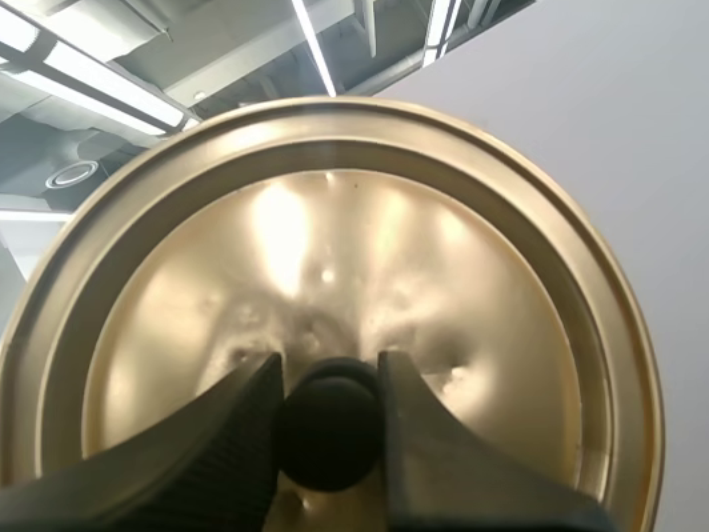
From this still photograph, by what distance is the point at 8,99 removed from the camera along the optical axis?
2847 millimetres

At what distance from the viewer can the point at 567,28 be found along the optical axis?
14.87 inches

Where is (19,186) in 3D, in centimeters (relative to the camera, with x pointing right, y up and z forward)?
(-208.7, 50.2, 332.2)

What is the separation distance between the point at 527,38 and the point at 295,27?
348.3 cm

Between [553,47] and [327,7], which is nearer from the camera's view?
[553,47]

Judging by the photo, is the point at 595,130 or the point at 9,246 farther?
the point at 9,246

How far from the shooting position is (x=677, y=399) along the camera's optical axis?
387 millimetres

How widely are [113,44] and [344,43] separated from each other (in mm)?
1654

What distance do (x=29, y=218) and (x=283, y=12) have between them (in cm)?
197.7

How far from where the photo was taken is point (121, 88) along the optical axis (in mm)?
2775

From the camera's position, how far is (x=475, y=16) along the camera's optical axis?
11.613 feet

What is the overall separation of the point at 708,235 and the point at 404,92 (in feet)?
0.839

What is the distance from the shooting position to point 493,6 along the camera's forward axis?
11.424 ft

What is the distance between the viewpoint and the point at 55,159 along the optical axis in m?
3.323

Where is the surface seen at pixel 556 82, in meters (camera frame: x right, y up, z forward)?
(0.153, 0.140, 0.378)

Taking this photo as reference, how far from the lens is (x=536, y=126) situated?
380 mm

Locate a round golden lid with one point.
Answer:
(339, 248)

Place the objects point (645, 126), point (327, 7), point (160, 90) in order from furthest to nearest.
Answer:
1. point (160, 90)
2. point (327, 7)
3. point (645, 126)
